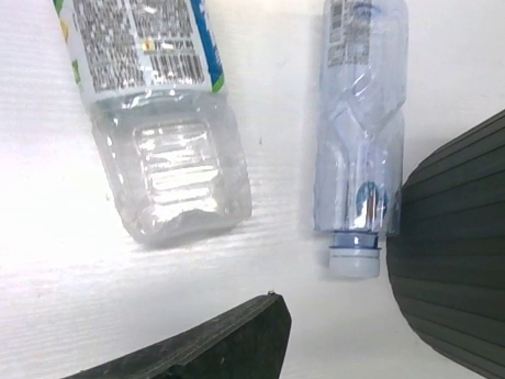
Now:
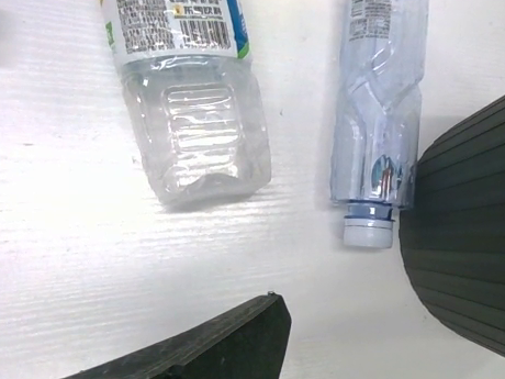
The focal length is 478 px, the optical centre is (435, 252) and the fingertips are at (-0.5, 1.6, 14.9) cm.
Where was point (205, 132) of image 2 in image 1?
[180, 169]
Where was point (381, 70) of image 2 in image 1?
[362, 96]
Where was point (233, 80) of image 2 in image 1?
[208, 115]
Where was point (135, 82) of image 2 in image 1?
[105, 121]
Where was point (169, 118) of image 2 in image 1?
[142, 157]
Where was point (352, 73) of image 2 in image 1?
[333, 99]
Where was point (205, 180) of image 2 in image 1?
[183, 218]
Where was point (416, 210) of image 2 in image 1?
[403, 238]
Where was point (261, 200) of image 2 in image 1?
[243, 232]
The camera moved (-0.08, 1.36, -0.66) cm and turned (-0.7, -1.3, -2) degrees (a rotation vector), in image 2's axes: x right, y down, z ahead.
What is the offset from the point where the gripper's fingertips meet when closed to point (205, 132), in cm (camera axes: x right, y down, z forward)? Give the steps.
Match in image 1: (180, 169)
Lens distortion: small
With the camera's turn undone = (180, 169) rotated by (0.7, 1.3, 2) degrees = (196, 155)
Shift in y = 155 - 132 = 23 px
Pixels from centre = 155 - 252 = -97 px
Depth = (focal length · move down - pixels from centre · move ahead) / shift = (478 · 1.36 - (-97) · (-0.66)) / 23 = (650.08 - 64.02) / 23 = 586.06 / 23 = 25.5 cm
Right of the camera ≈ -12.4 cm
Down from the camera ≈ -6.5 cm
From the fingertips = (right, down, depth) - fingertips = (-12.4, -6.5, 25.5) - (-0.5, 1.6, 14.9) = (-11.9, -8.1, 10.6) cm
Is that point where the fingertips would close? no
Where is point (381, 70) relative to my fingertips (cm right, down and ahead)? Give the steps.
Match in image 1: (362, 96)
Lens distortion: small
With the camera's turn undone = (362, 96) rotated by (0.7, 1.3, 2) degrees = (378, 88)
Shift in y = 88 - 70 = 18 px
Pixels from centre = 88 - 252 = -164 px
Depth = (focal length · move down - pixels from centre · move ahead) / shift = (478 · 1.36 - (-164) · (-0.66)) / 18 = (650.08 - 108.24) / 18 = 541.84 / 18 = 30.1 cm
Right of the camera = (x - centre x) · depth / focal length = (381 - 435) · 30.1 / 478 = -3.4 cm
Down from the camera = (y - centre y) · depth / focal length = (70 - 252) · 30.1 / 478 = -11.5 cm
From the fingertips = (right, down, depth) - fingertips = (-3.4, -11.5, 30.1) - (-0.5, 1.6, 14.9) = (-2.9, -13.1, 15.2) cm
Is that point where the fingertips would close? no
